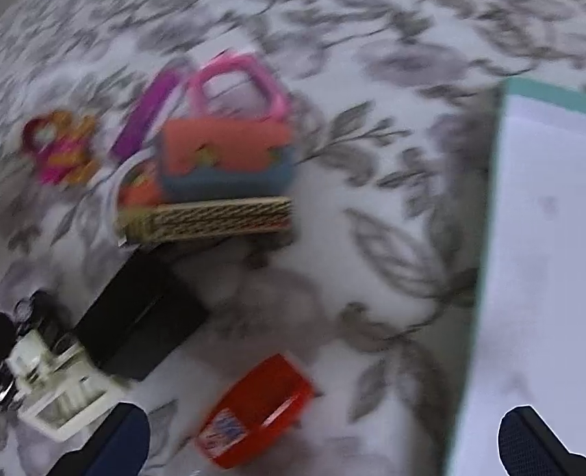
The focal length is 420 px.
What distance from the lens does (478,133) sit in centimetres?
21.7

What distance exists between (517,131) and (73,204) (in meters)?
0.275

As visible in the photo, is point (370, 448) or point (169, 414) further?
point (169, 414)

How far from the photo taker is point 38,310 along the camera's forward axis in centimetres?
18.2

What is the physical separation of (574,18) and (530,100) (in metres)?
0.164

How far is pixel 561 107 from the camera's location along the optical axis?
7.69 inches

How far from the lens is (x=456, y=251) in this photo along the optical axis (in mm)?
186

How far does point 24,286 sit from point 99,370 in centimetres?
11.8

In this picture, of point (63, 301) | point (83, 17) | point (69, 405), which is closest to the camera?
point (69, 405)

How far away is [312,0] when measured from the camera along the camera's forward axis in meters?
0.314

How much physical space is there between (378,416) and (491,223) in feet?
0.297

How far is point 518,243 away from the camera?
0.586ft

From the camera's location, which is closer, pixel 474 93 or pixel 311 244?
pixel 311 244

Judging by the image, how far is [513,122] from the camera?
0.698 ft

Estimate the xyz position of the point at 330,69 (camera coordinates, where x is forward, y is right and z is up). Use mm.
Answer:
(264, 24, 113)

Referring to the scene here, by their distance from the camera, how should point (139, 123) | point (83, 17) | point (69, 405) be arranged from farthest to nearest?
point (83, 17) → point (139, 123) → point (69, 405)

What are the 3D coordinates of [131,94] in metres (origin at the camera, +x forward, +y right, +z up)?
(0.297, -0.125, 0.113)

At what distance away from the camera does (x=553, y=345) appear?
152mm

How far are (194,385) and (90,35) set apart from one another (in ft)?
1.293

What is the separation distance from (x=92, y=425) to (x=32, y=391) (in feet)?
0.138

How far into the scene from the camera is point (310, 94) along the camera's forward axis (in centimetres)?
25.5

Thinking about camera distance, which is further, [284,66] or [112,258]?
[284,66]

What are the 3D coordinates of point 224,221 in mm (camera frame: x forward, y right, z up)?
(184, -30, 8)
